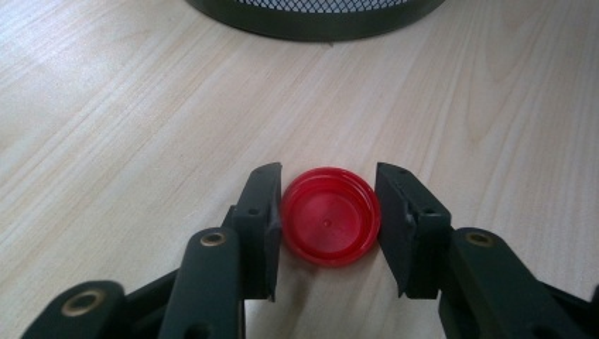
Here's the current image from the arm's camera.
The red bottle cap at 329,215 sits 9.2 centimeters from the camera.
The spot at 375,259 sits 9.6 centimeters from the camera.
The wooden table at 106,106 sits 13.4 centimeters from the camera.
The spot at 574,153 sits 12.7 centimeters from the camera.
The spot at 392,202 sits 8.4 centimeters from the camera.
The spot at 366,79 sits 14.4 centimeters from the camera.
